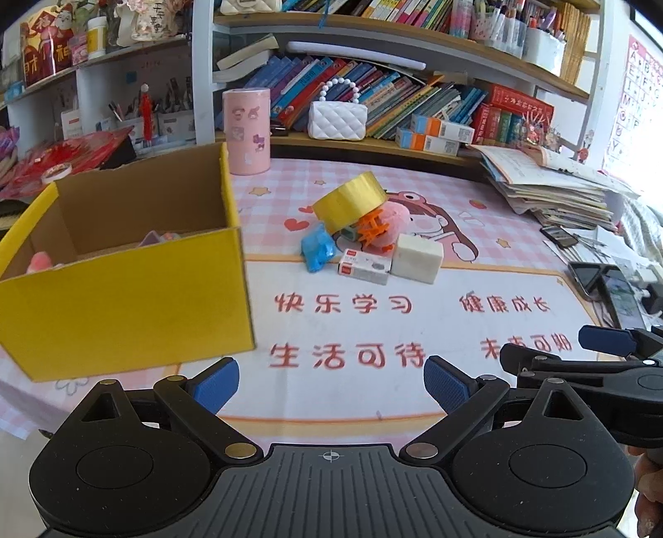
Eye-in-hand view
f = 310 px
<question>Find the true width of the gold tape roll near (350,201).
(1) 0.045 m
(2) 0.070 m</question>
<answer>(1) 0.045 m</answer>
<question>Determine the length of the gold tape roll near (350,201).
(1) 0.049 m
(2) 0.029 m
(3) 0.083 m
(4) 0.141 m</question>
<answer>(3) 0.083 m</answer>
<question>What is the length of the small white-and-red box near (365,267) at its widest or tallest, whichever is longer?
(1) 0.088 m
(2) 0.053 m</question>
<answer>(2) 0.053 m</answer>
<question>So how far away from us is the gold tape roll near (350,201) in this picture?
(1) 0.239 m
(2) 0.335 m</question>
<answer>(2) 0.335 m</answer>
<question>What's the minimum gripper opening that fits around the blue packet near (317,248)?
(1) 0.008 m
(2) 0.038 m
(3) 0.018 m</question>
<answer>(2) 0.038 m</answer>
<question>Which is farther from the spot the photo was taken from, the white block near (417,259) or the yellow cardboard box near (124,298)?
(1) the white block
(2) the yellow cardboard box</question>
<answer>(1) the white block</answer>
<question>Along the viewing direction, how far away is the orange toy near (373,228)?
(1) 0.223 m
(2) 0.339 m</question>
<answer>(2) 0.339 m</answer>
